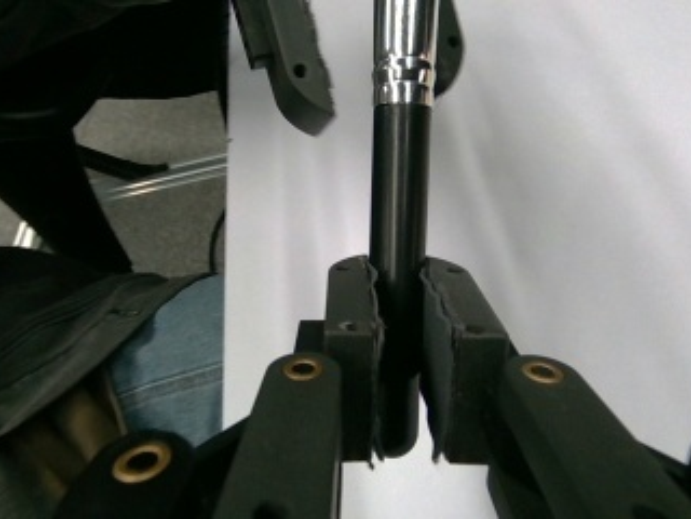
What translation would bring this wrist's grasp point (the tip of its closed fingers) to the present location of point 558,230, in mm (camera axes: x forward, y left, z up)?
(90, -83, 21)

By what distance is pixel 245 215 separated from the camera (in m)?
0.246

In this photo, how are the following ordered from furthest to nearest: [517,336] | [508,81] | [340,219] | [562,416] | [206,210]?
1. [206,210]
2. [508,81]
3. [340,219]
4. [517,336]
5. [562,416]

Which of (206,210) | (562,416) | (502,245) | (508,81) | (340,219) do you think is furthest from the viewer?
(206,210)

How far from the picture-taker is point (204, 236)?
1069mm

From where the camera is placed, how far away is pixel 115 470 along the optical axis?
2.20 inches

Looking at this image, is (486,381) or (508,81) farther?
(508,81)

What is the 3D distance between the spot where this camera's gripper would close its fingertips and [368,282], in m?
0.017

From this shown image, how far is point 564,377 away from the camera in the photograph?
0.228 feet

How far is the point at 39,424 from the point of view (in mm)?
263

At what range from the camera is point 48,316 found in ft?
1.045

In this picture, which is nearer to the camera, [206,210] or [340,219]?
[340,219]

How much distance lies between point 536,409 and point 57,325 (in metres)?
0.337

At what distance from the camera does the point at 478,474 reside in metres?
0.158

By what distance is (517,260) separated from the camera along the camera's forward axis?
19.8 centimetres

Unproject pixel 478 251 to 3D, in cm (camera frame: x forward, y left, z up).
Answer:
(20.4, -5.8, 0.3)

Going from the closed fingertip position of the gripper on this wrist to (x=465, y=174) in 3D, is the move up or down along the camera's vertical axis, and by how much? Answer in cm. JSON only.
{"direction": "up", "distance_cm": 5.0}

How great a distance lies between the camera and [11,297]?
1.068 ft

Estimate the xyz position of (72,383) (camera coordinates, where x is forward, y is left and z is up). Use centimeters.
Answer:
(27.1, 15.9, -7.2)

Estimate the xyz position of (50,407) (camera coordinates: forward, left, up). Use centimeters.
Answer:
(27.2, 17.2, -8.6)

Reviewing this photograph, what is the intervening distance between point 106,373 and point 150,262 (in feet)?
2.656

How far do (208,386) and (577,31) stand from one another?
310 mm

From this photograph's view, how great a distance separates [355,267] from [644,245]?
145 mm

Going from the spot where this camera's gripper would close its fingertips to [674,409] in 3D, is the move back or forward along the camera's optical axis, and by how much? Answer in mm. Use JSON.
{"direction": "forward", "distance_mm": 44}

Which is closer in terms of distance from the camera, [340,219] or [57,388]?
[340,219]

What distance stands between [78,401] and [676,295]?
0.311 m

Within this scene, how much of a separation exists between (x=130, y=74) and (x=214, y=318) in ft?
3.332
